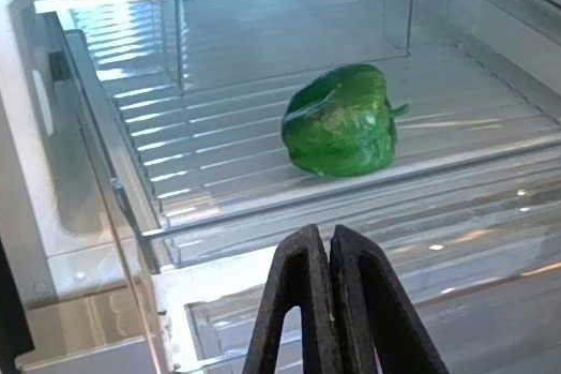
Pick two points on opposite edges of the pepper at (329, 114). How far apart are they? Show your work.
Physical size ≈ 8.4 cm
Edges: (289, 103), (396, 134)
Size in the image = √((396 - 289)² + (134 - 103)²) = 111 px
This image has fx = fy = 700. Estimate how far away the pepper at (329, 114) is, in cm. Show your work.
Depth = focal length × physical size / size in the image = 700 × 8.4 / 111 = 53.0 cm
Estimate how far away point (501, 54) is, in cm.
69.8
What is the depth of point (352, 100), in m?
0.506
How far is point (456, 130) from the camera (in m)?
0.627
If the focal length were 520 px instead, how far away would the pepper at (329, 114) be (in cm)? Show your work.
Depth = focal length × physical size / size in the image = 520 × 8.4 / 111 = 39.4 cm
